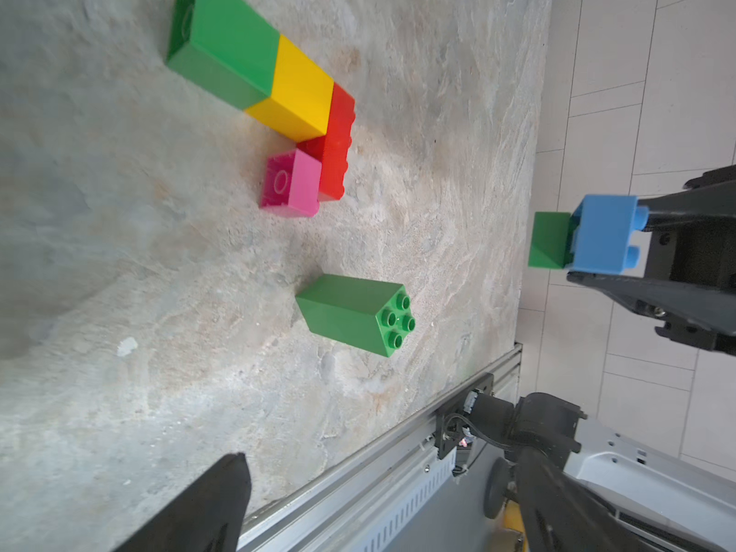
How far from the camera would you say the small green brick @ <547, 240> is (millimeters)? 181
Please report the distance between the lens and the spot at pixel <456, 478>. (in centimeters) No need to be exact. 46
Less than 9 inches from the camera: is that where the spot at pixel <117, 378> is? Yes
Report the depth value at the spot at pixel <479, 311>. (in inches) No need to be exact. 19
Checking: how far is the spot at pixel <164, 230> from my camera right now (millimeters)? 159
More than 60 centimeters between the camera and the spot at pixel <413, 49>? No
